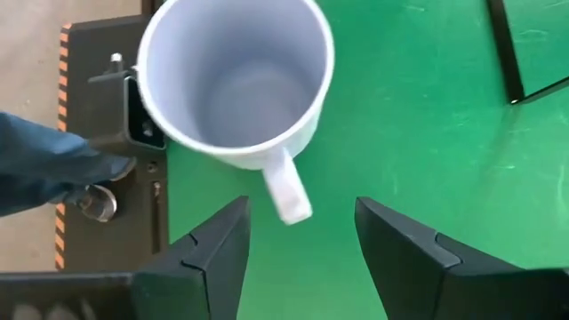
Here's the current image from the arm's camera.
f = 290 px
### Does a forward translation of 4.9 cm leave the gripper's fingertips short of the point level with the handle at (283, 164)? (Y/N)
N

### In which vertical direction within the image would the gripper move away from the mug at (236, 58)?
down

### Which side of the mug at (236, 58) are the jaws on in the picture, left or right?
right

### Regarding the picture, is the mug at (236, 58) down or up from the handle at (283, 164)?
up

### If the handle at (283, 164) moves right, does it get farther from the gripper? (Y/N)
N

